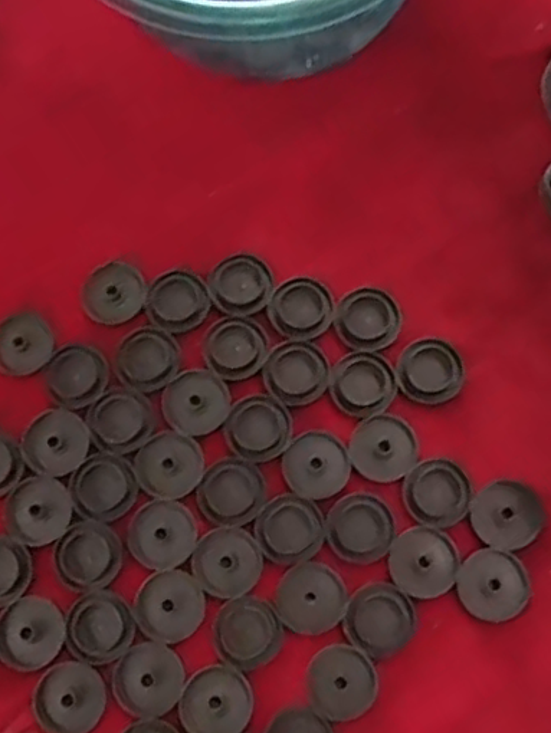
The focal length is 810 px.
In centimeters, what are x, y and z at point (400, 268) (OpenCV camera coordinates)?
(6.6, -5.0, 41.8)

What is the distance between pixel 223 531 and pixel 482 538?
0.125 meters

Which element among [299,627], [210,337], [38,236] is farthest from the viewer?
[38,236]

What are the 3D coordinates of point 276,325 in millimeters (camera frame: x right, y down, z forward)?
(2, -20, 411)

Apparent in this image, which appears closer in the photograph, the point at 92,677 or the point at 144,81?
the point at 92,677

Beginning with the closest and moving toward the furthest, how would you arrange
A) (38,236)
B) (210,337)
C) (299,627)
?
(299,627) < (210,337) < (38,236)

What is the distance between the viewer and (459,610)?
0.371m

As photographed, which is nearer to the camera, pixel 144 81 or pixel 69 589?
pixel 69 589

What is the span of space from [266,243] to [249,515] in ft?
0.479

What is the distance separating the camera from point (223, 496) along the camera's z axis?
394 millimetres

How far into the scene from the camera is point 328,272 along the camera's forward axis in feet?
1.401

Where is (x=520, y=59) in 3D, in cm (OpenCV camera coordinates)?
(13.5, -16.7, 44.3)

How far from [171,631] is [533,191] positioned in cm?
28.7

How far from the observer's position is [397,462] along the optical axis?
38.9 centimetres

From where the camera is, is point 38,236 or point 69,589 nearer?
point 69,589

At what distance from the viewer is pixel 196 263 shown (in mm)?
440

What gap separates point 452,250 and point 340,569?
17.3 centimetres

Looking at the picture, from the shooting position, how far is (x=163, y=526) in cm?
39.2

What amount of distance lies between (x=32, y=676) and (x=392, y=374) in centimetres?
22.5

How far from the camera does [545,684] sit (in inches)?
14.14

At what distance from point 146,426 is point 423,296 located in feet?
0.509

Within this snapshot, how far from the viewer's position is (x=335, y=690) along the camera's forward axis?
1.197ft

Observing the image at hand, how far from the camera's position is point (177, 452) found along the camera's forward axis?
0.402 meters
